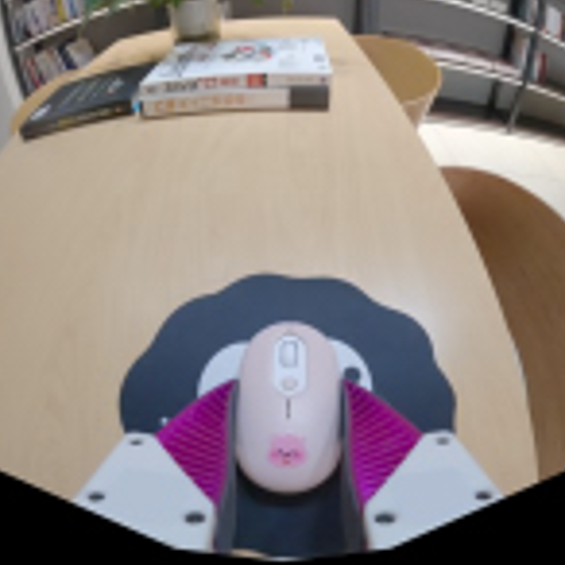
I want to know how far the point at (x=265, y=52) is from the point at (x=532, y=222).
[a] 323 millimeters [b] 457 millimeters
b
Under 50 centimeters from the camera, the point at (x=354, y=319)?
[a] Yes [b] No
a
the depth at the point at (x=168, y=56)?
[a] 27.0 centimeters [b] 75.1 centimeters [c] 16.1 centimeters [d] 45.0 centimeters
d
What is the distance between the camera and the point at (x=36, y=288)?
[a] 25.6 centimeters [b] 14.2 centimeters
a
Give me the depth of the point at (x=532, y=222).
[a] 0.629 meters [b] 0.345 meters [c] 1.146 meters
b
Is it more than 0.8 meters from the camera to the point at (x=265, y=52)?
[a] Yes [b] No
b
